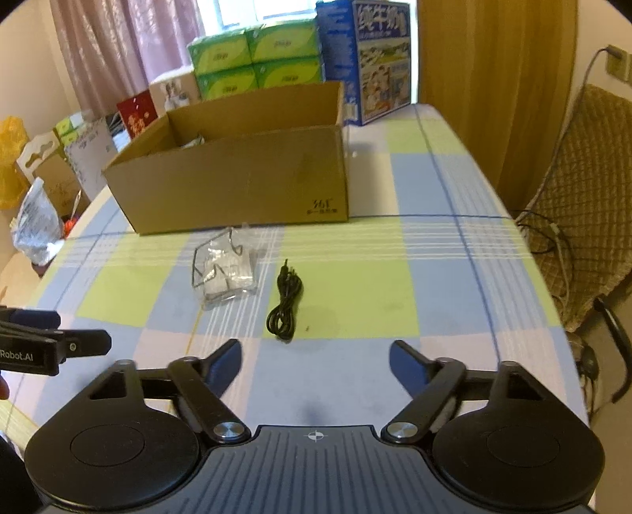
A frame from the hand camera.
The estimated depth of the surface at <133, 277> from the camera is 0.359 metres.
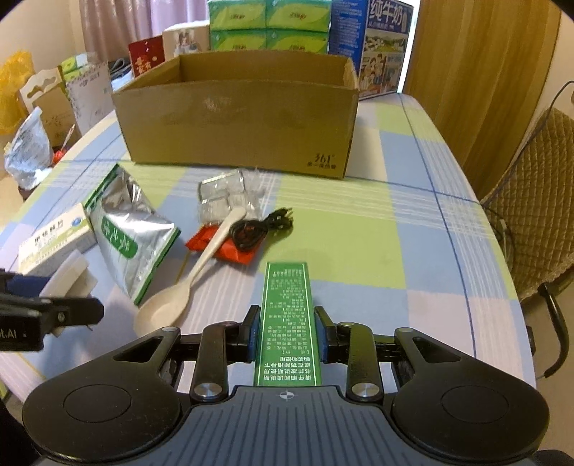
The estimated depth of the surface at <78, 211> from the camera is 0.270 metres.
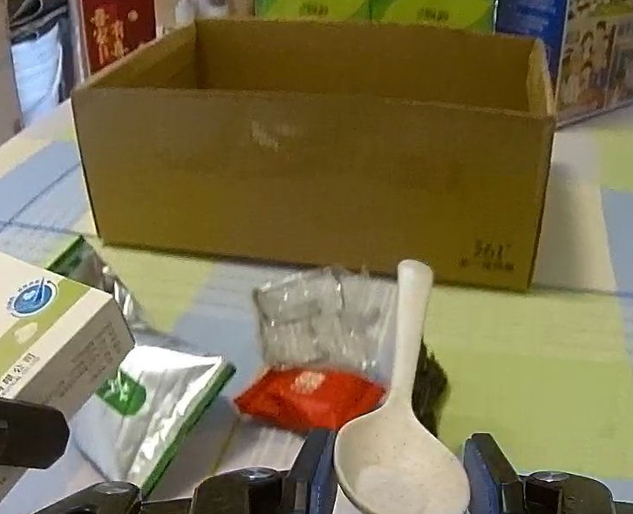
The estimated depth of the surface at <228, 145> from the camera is 0.435 metres.
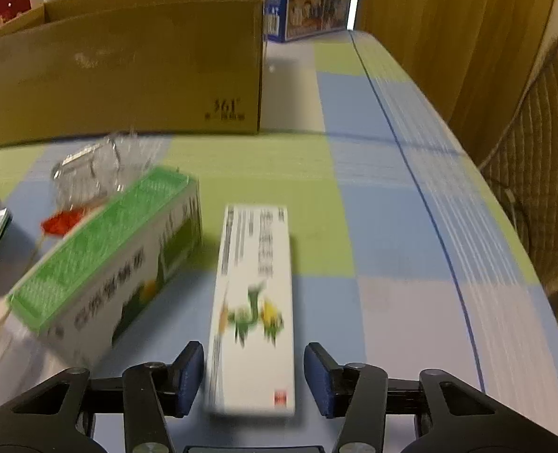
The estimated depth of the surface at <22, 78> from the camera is 0.257 metres.
